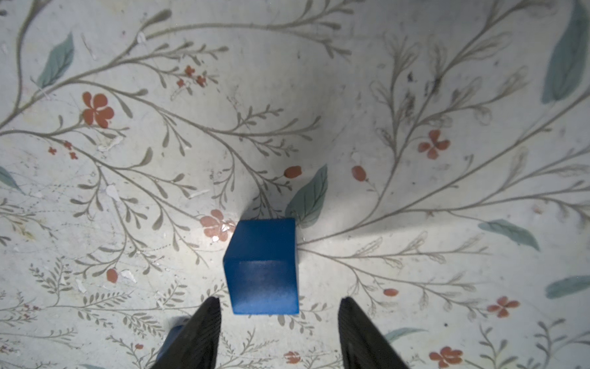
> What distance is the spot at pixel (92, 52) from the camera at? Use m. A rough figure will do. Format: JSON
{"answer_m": 0.09}
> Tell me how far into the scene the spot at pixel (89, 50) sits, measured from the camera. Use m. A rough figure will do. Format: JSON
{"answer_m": 0.09}
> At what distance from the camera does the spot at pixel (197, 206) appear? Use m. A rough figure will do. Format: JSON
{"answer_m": 0.11}
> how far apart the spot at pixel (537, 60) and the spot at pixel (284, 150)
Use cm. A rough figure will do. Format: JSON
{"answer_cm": 10}
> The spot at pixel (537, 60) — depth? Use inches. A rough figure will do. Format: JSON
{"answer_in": 4}
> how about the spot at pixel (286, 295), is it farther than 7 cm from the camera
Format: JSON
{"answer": true}
